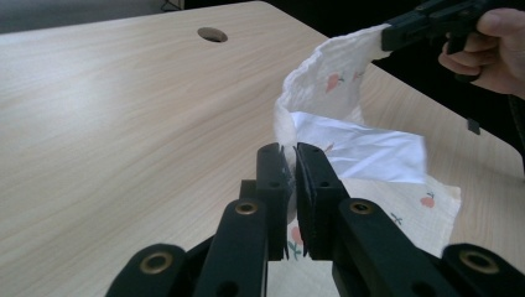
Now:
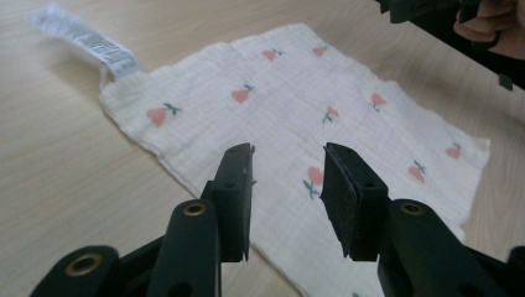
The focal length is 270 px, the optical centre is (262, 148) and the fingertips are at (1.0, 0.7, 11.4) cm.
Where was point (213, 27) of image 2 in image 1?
[205, 86]
